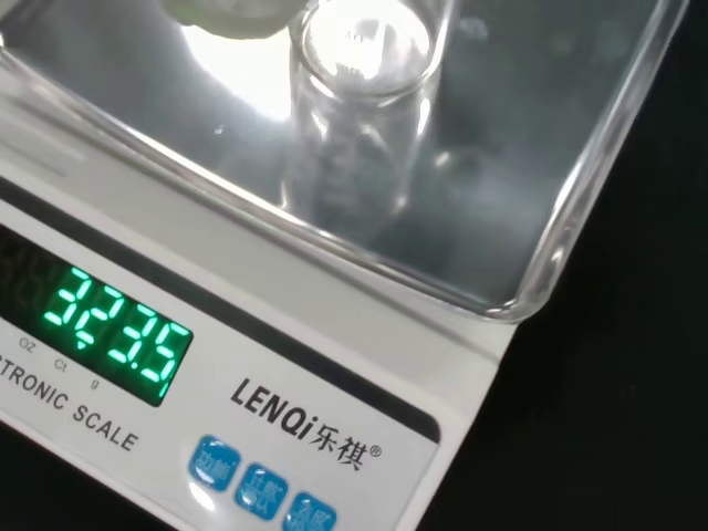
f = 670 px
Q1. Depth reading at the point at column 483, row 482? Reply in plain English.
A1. The z-distance from the camera to the point at column 483, row 482 is 23.8 centimeters.

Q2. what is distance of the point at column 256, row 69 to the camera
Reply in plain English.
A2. The photo places the point at column 256, row 69 at a depth of 20.8 centimeters.

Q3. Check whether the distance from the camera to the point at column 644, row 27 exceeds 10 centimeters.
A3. yes

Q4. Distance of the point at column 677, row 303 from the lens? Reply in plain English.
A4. The point at column 677, row 303 is at a depth of 26.7 centimeters.

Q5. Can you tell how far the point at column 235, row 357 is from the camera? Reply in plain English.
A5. The depth of the point at column 235, row 357 is 19.8 centimeters.

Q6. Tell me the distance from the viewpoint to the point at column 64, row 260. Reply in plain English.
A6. In this image, the depth of the point at column 64, row 260 is roughly 20.7 centimeters.

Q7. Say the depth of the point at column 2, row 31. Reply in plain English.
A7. In camera coordinates, the point at column 2, row 31 has a depth of 20.1 centimeters.

